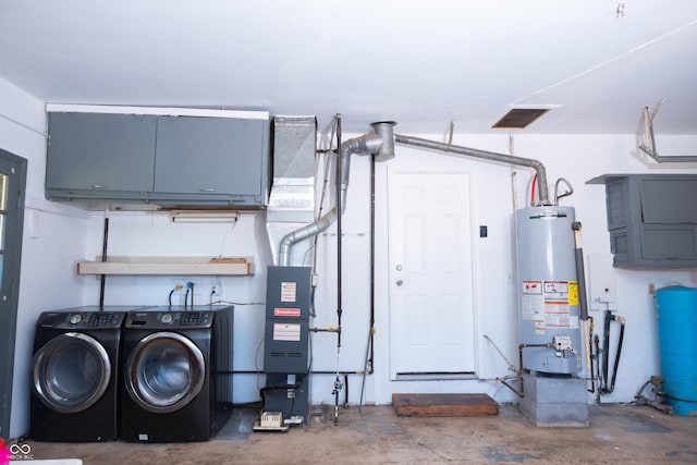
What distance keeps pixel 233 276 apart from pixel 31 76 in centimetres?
207

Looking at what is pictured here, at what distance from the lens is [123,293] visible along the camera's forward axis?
3762 mm

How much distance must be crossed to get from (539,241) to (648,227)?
3.48 ft

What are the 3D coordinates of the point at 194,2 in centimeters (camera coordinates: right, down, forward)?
(-77, -115, 211)

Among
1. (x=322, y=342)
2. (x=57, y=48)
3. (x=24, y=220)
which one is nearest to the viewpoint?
(x=57, y=48)

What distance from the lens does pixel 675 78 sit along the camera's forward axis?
115 inches

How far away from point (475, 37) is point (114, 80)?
8.01 ft

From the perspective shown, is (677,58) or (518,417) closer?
(677,58)

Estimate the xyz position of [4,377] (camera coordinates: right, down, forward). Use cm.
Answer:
(-231, 97, 283)

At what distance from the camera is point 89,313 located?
9.99 feet

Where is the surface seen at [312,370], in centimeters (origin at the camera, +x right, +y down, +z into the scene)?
(-32, 123, 374)

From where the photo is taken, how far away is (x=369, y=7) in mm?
2146

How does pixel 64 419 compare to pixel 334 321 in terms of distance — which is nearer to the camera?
pixel 64 419

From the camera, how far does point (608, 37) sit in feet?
7.95

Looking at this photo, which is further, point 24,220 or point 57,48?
point 24,220

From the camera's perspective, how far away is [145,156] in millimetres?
3326

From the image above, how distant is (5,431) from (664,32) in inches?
188

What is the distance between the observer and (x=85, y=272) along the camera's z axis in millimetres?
3494

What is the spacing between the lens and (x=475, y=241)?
3.96 meters

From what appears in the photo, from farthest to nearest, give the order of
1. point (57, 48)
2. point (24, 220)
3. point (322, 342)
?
point (322, 342) → point (24, 220) → point (57, 48)

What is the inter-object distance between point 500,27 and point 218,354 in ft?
9.29

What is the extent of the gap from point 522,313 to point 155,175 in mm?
3190

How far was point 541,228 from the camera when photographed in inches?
137
